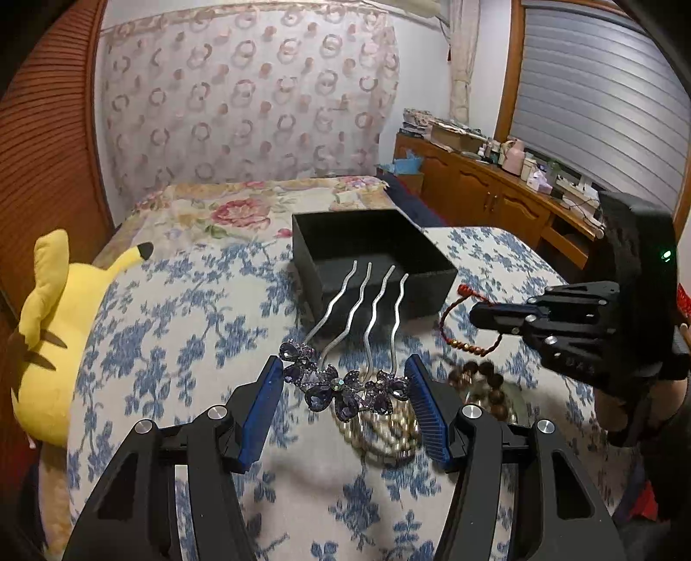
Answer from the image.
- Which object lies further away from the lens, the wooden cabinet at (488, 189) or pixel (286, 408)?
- The wooden cabinet at (488, 189).
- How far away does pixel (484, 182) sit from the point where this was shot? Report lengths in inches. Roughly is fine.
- Approximately 53in.
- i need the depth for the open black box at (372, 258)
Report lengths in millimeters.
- Approximately 322mm.
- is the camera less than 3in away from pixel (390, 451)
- No.
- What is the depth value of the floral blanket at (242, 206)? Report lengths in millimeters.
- Approximately 1050mm.
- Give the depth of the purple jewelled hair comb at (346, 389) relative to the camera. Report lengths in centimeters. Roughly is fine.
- Approximately 11cm.
